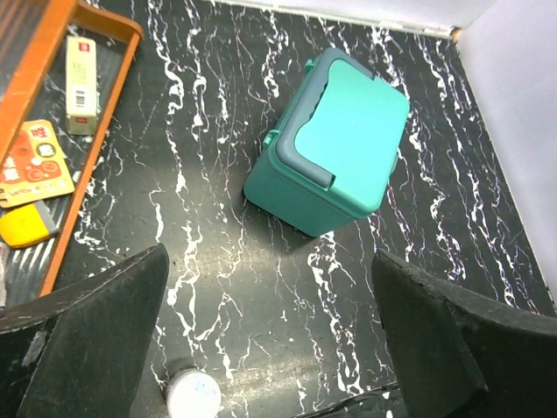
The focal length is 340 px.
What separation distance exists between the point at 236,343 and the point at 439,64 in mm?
773

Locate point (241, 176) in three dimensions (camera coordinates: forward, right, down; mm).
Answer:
(536, -58, -50)

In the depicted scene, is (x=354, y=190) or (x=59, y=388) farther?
(x=354, y=190)

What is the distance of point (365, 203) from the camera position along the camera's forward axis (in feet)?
1.362

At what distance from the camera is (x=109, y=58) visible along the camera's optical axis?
1.679 ft

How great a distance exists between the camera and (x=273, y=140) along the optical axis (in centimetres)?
41.1

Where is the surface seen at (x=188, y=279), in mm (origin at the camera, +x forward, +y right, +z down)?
(460, -121, 94)

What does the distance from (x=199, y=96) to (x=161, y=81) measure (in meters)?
0.061

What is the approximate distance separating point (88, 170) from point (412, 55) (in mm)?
724

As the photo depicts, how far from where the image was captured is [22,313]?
0.076 meters

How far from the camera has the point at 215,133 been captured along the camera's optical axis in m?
0.542

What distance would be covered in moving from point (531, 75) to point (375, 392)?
74.8 cm

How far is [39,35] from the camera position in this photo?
325mm

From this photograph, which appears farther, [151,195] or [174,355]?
[151,195]

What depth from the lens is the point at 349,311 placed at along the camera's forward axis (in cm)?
53.4

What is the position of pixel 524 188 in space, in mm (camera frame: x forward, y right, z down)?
(783, 558, -46)

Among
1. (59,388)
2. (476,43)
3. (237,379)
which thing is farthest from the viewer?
(476,43)

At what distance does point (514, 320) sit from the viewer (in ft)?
0.239

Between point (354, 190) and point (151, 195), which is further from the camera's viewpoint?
point (151, 195)

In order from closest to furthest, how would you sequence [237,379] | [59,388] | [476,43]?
[59,388] < [237,379] < [476,43]

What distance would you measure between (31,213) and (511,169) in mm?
930

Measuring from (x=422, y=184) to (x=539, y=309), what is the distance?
350 mm

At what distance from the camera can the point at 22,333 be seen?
0.063 metres
